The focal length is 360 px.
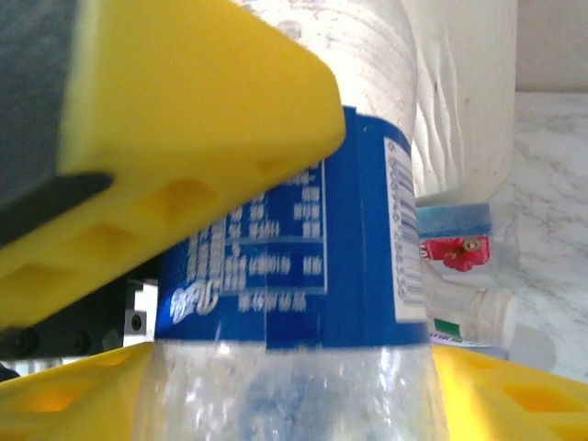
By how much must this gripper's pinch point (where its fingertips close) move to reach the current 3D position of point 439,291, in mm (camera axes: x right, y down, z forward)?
(109, 15, 179)

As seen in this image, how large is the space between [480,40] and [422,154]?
9.8 centimetres

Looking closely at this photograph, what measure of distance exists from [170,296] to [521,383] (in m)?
0.070

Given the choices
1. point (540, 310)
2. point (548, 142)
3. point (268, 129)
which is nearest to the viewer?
point (268, 129)

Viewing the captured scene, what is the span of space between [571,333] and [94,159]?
0.323 meters

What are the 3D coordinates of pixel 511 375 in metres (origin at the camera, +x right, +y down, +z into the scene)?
(0.044, 0.031, 0.073)

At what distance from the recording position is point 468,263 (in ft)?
1.006

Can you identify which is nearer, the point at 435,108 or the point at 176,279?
the point at 176,279

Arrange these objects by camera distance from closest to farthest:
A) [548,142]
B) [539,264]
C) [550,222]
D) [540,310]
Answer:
[540,310]
[539,264]
[550,222]
[548,142]

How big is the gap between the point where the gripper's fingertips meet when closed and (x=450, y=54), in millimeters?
274

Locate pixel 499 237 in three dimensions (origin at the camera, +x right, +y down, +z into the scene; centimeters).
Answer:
(19.6, 1.3, 34.2)

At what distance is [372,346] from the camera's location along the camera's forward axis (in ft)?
0.205

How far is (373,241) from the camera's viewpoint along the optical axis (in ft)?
0.214

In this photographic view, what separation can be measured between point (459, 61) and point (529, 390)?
27.8cm

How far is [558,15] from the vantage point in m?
0.421

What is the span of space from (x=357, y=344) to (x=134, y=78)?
0.052 m

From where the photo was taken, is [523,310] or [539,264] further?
[539,264]

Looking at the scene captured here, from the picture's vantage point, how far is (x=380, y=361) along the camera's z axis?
0.063 meters

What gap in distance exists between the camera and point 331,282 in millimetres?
62

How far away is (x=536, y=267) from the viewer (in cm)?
30.5

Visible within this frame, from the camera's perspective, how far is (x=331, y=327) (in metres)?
0.061

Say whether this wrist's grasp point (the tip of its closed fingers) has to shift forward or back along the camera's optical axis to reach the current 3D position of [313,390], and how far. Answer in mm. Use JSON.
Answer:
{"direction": "back", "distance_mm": 34}

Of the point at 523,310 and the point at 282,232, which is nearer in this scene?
the point at 282,232

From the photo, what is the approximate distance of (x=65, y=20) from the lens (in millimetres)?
43

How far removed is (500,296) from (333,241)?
23.9 cm

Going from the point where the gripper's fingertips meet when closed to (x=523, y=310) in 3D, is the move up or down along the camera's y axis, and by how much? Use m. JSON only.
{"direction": "down", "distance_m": 0.033}

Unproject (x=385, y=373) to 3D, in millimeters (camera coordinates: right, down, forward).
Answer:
(16, 26, 63)
